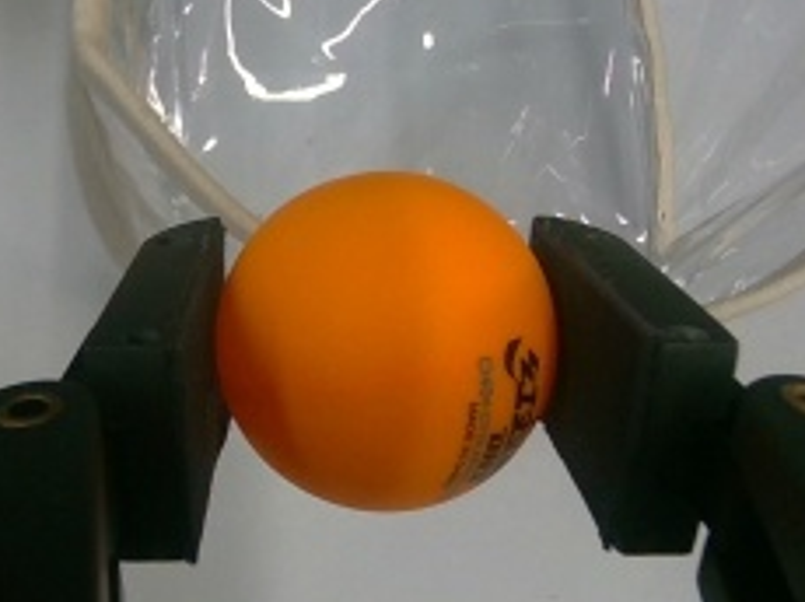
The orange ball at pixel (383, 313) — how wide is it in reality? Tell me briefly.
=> The estimated width of the orange ball at pixel (383, 313) is 4.2 cm.
